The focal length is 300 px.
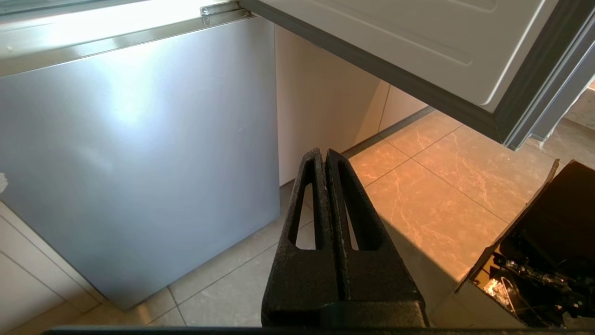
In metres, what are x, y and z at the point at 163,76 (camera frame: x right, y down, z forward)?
(-0.270, -0.185, 0.598)

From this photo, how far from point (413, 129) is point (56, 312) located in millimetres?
1680

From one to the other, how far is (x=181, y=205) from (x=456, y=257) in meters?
0.984

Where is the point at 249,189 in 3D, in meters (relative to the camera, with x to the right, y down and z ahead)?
(-0.157, 0.069, 0.970)

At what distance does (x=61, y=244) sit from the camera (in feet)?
2.194

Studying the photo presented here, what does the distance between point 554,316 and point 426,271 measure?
37.6 centimetres

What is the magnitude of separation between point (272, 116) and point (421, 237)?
30.10 inches

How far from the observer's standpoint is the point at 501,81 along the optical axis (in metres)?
0.303

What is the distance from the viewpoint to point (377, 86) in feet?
4.034

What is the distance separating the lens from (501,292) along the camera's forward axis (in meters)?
0.992

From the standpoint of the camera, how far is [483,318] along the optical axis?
2.389ft

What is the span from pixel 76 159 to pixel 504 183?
1.600m

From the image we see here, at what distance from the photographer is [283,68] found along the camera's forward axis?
2.805ft

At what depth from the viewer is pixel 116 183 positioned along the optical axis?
66.4cm

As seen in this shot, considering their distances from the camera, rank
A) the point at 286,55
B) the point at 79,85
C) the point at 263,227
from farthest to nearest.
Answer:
the point at 263,227 → the point at 286,55 → the point at 79,85

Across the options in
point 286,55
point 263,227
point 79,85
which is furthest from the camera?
point 263,227

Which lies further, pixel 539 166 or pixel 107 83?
pixel 539 166

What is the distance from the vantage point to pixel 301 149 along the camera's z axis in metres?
1.130

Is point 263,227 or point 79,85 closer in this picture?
point 79,85

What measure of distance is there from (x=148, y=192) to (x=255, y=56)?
419 mm

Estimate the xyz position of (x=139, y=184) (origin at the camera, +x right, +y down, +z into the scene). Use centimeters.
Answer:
(-37.4, 3.8, 70.5)

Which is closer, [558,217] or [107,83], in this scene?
[107,83]

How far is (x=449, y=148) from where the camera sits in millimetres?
1536
